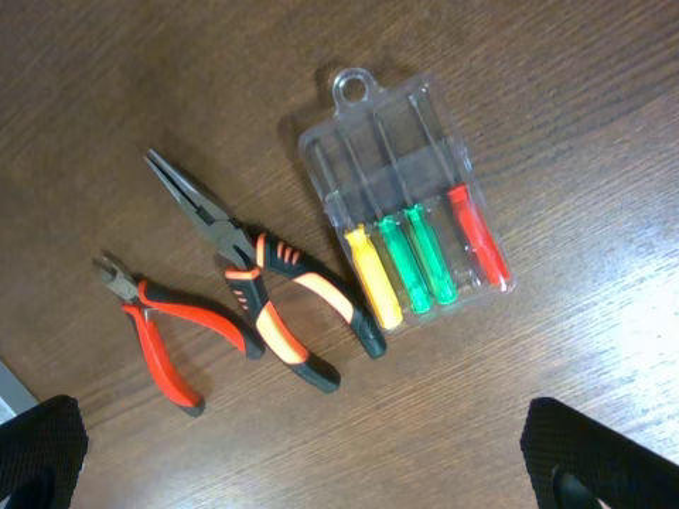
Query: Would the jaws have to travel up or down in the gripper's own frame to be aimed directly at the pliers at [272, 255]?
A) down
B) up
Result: A
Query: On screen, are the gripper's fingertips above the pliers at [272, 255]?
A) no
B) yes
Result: A
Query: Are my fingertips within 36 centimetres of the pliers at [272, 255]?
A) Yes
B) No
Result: A
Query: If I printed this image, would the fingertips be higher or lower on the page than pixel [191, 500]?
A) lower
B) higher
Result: B
